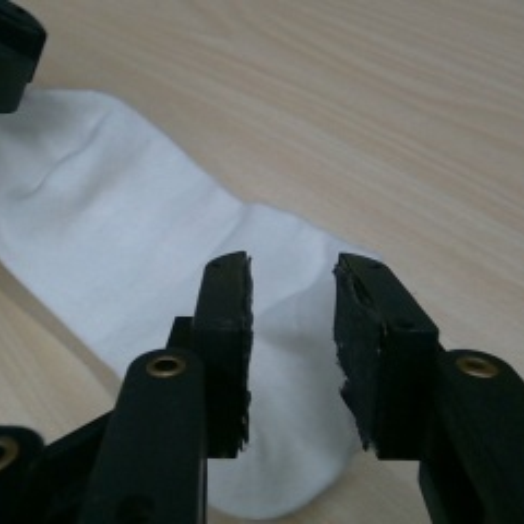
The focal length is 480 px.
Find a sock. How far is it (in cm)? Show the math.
Position in the image: (108, 219)
Opposite edges: (97, 354), (264, 207)
Size in pixels = √((264 - 97)² + (354 - 207)²) = 222 px
Real size ≈ 8.1 cm
Distance = focal length · real size / size in pixels = 480 · 8.1 / 222 = 17.5 cm
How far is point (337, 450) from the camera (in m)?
0.138
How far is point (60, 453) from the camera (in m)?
0.062
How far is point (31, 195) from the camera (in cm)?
18.8
